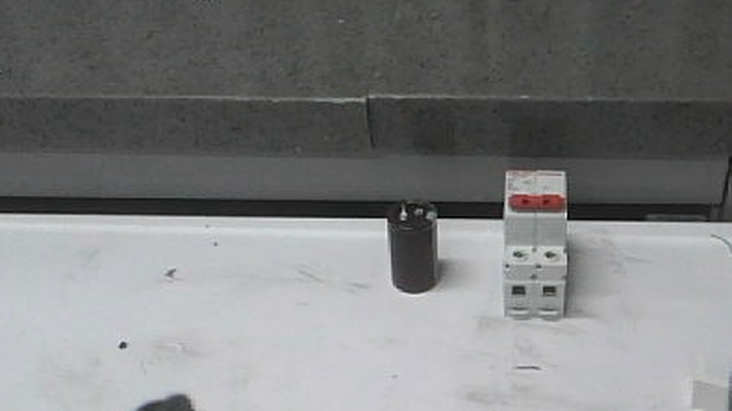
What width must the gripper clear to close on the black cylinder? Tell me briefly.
Probably around 0.027 metres.
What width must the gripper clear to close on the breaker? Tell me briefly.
Probably around 0.034 metres.
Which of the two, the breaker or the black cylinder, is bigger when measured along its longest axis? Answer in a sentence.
The breaker is physically larger.
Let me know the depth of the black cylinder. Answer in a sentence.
It's roughly 0.528 metres from the lens.
